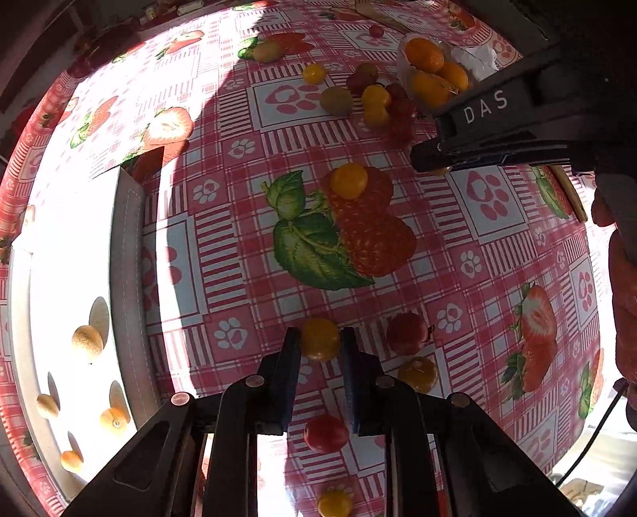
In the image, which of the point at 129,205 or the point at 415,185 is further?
the point at 415,185

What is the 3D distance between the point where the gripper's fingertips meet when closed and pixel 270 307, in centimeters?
3.1

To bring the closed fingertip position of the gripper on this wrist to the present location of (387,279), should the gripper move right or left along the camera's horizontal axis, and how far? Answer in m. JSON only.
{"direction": "right", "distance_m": 0.039}

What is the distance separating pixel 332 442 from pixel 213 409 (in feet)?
0.235

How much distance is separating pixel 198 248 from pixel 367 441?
155 mm

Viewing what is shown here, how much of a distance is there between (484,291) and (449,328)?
0.126 feet

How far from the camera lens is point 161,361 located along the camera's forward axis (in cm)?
12.1

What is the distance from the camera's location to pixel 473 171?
160mm

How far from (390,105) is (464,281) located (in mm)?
142

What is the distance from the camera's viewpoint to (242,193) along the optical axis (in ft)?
0.478

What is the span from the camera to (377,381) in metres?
0.074

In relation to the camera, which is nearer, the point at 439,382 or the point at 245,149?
the point at 439,382

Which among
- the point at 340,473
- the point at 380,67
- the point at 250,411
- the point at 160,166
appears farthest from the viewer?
the point at 380,67

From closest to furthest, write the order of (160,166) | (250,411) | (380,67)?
(250,411)
(160,166)
(380,67)

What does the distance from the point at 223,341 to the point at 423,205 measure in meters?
0.150

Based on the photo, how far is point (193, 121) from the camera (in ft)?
0.521

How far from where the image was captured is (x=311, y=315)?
0.435 ft

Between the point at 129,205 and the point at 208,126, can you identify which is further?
the point at 208,126

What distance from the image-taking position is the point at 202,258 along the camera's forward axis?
0.136 m

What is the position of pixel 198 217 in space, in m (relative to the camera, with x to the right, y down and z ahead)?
(-0.079, -0.035, 0.142)

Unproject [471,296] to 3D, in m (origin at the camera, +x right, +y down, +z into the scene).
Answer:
(0.099, 0.016, 0.139)

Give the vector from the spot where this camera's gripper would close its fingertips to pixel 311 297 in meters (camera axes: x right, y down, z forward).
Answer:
(-0.005, -0.020, 0.004)

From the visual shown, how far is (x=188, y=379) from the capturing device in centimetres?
12.1

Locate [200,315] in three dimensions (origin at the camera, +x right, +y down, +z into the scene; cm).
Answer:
(-7.0, 2.6, 13.0)

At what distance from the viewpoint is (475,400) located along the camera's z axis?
0.410ft

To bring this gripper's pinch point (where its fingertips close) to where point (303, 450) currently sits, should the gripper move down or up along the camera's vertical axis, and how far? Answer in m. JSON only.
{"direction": "down", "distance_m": 0.071}

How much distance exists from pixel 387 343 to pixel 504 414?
12.3 centimetres
